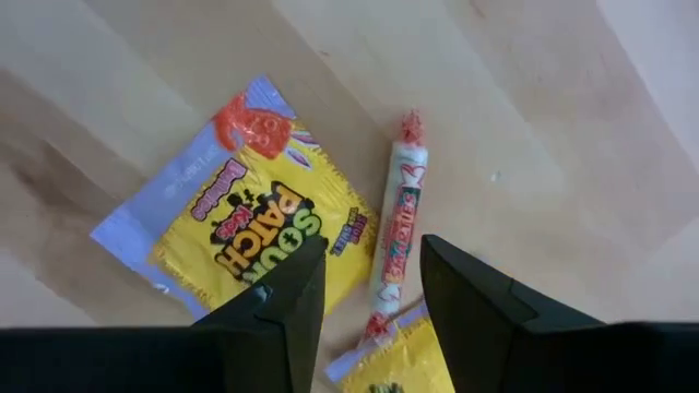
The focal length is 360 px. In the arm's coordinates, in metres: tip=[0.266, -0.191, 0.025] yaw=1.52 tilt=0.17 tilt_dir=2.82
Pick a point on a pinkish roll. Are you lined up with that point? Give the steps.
Pinkish roll: at (399, 223)
Going straight down, the gripper lands at: (373, 230)
Gap right in the picture ≈ 0.009 m
Gap up in the picture ≈ 0.004 m
Picture right, in the arm's axes = (cos(yaw), sin(yaw)) = (cos(1.52), sin(1.52)) = (0.051, 0.999)
Picture up, in the arm's axes = (-sin(yaw), cos(yaw)) = (-0.999, 0.051)
Move = gap right × picture right + gap up × picture up = 0.009 × (0.051, 0.999) + 0.004 × (-0.999, 0.051) = (-0.004, 0.009) m
New position = tip + move = (0.266, -0.191) + (-0.004, 0.009) = (0.262, -0.182) m
Distance to move = √((-0.004)² + 0.009²) = 0.010 m
Lined up (within 0.02 m)? 0.010 < 0.02, so yes
